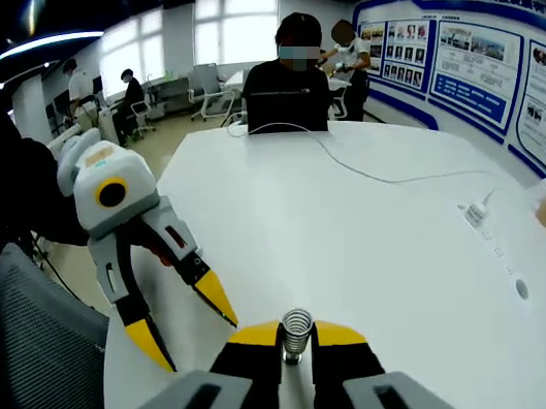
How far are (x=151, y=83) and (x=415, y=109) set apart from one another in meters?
4.655

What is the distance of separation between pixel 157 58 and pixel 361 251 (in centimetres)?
487.8

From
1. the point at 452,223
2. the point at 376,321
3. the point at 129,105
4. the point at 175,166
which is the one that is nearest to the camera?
the point at 376,321

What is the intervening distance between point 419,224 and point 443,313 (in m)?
0.154

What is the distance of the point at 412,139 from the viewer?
22.93 inches

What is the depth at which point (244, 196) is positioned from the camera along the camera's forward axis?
0.356m

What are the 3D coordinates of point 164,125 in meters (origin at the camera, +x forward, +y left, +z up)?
(3.545, 2.061, 1.494)

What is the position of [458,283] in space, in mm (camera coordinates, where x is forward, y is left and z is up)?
(193, -241, -101)

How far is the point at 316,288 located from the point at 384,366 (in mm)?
112

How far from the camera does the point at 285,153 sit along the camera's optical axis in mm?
479

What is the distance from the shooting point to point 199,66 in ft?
6.251

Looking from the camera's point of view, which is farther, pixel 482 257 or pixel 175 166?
pixel 175 166

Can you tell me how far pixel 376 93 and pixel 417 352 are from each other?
3.971 m

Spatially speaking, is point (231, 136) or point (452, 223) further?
point (231, 136)

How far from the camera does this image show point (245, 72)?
1168mm

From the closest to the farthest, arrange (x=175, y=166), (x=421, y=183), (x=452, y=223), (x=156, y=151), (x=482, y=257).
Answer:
(x=482, y=257)
(x=452, y=223)
(x=421, y=183)
(x=175, y=166)
(x=156, y=151)

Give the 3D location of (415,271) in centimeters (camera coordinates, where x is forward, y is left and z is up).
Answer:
(22.0, -17.7, -8.2)

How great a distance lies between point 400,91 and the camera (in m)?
2.462

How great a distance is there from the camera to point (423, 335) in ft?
0.508

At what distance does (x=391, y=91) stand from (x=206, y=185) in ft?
11.336

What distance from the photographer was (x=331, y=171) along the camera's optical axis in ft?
1.344

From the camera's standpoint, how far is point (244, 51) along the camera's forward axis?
3440 millimetres
